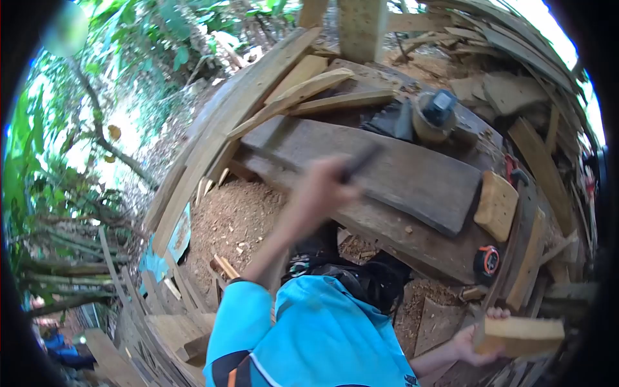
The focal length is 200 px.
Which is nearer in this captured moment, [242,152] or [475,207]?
[475,207]

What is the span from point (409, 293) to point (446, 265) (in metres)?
0.79

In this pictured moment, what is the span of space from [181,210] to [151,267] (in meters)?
2.27

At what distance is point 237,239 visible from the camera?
125.6cm

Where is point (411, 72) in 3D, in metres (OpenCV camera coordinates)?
(1.021, -1.218, 1.465)

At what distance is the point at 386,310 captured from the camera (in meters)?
0.46

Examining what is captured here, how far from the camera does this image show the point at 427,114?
0.32 meters

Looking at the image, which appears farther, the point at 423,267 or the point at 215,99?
the point at 215,99

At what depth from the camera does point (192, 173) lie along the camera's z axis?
0.42 m

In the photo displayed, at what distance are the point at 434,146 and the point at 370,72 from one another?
373 millimetres

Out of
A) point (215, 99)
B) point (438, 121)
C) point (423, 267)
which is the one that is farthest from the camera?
point (215, 99)

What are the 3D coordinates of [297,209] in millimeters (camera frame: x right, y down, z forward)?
(-13, 16, 258)

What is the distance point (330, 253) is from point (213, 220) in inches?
45.18

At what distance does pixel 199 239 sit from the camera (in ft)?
4.44

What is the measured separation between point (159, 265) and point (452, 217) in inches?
94.01

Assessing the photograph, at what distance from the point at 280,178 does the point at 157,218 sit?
0.37 m

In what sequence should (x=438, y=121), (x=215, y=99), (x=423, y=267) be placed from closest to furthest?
1. (x=438, y=121)
2. (x=423, y=267)
3. (x=215, y=99)

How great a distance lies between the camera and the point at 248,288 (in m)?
0.27

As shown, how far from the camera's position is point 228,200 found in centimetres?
138.8

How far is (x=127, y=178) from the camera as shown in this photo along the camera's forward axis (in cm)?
572.8

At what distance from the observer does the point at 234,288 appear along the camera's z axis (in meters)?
0.27

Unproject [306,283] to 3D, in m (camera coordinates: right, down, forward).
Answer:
(-0.001, 0.188, 0.408)

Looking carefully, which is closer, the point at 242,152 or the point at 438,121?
the point at 438,121
